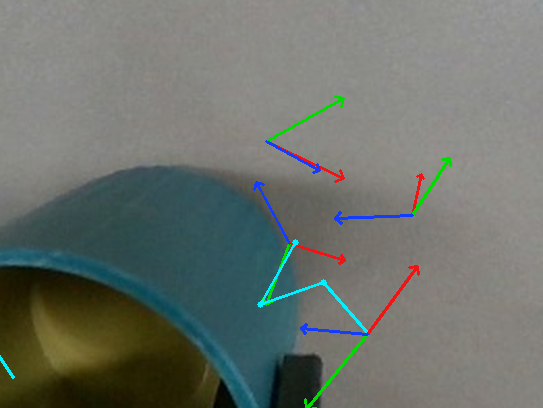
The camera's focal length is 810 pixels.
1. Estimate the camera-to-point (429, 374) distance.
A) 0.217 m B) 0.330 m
A
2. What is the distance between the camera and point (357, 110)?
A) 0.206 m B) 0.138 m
A
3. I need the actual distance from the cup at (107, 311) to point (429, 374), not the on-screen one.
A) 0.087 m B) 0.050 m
A
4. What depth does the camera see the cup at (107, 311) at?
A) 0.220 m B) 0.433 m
A
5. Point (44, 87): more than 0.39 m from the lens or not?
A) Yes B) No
B
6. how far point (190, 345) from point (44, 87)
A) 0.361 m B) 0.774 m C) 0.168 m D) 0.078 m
D
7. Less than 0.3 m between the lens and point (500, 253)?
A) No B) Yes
B
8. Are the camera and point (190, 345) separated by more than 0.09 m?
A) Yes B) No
A
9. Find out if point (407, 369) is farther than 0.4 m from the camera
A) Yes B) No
B
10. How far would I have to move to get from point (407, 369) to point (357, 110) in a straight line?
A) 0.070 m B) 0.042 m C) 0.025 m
A
